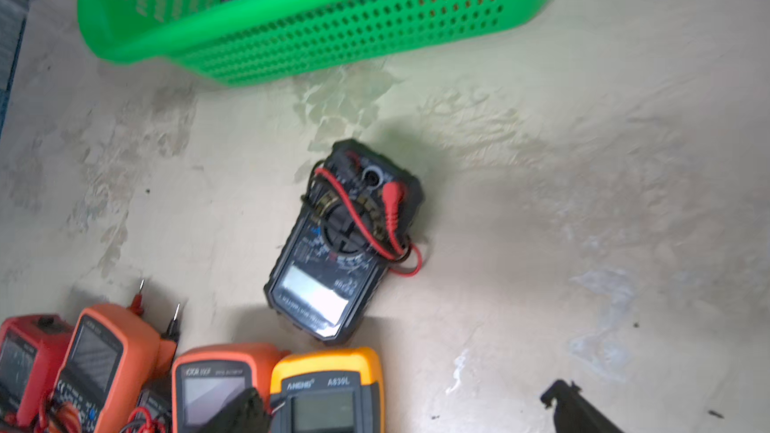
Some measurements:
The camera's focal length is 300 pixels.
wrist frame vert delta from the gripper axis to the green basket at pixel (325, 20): up: 119 mm
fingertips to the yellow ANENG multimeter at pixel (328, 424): left: 50 mm, down: 93 mm and forward: 55 mm
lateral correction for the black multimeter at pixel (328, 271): left
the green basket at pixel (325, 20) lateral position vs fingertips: left: 56 mm
